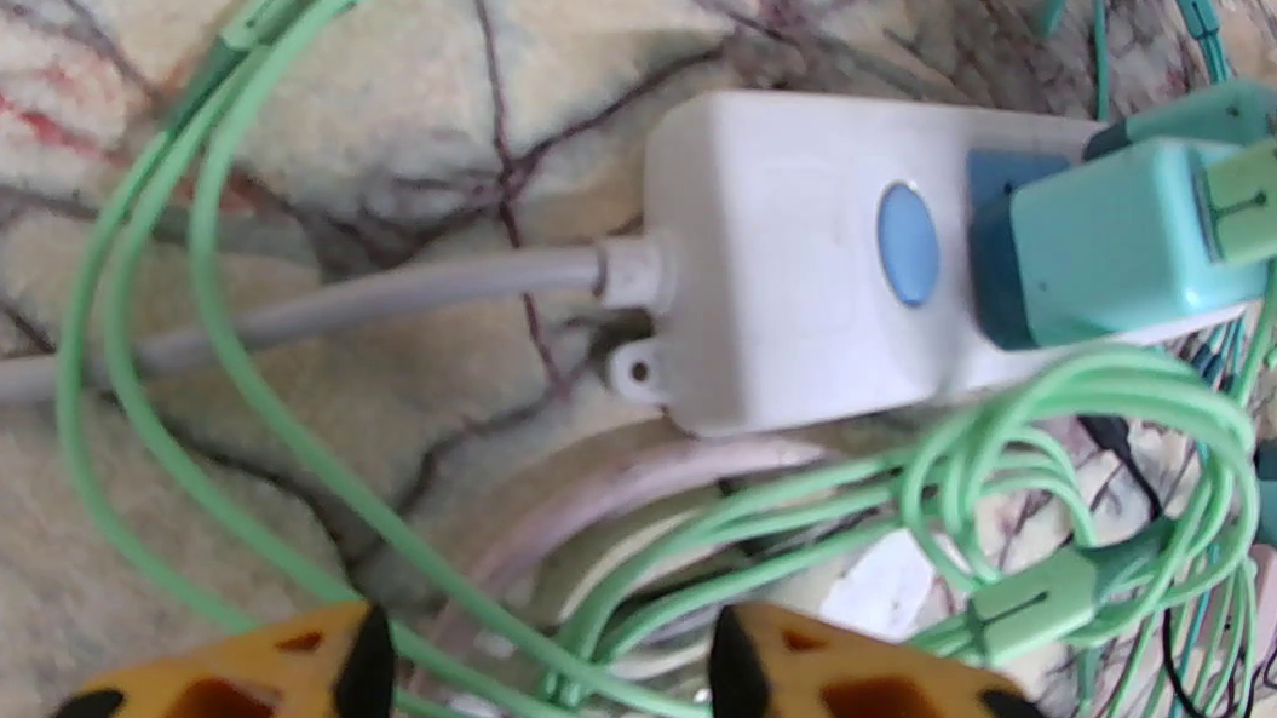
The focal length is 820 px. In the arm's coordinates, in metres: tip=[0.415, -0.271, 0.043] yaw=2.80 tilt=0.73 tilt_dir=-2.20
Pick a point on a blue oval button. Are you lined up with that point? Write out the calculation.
Blue oval button: pixel (908, 243)
Where the gripper would land if lowered vertically: (470, 573)
Error right in the image ~ 0.064 m
Error up in the image ~ 0.050 m
Image right, in the arm's axes = (cos(yaw), sin(yaw)) = (cos(2.80), sin(2.80)) = (-0.942, 0.335)
Image up, in the arm's axes = (-sin(yaw), cos(yaw)) = (-0.335, -0.942)
Move = error right * image right + error up * image up = 0.064 * (-0.942, 0.335) + 0.050 * (-0.335, -0.942) = (-0.077, -0.026) m
Goal = tip + move = (0.415, -0.271) + (-0.077, -0.026) = (0.338, -0.297) m
Length of the move = sqrt((-0.077)**2 + (-0.026)**2) = 0.081 m
Lined up (within 0.02 m)? 0.081 >= 0.02, so no
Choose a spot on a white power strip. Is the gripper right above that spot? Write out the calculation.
White power strip: pixel (805, 222)
Where the gripper would land if lowered vertically: (470, 573)
Error right in the image ~ 0.044 m
Error up in the image ~ 0.053 m
Image right, in the arm's axes = (cos(yaw), sin(yaw)) = (cos(2.80), sin(2.80)) = (-0.942, 0.335)
Image up, in the arm's axes = (-sin(yaw), cos(yaw)) = (-0.335, -0.942)
Move = error right * image right + error up * image up = 0.044 * (-0.942, 0.335) + 0.053 * (-0.335, -0.942) = (-0.059, -0.035) m
Goal = tip + move = (0.415, -0.271) + (-0.059, -0.035) = (0.356, -0.306) m
Length of the move = sqrt((-0.059)**2 + (-0.035)**2) = 0.069 m
Lined up (within 0.02 m)? 0.069 >= 0.02, so no
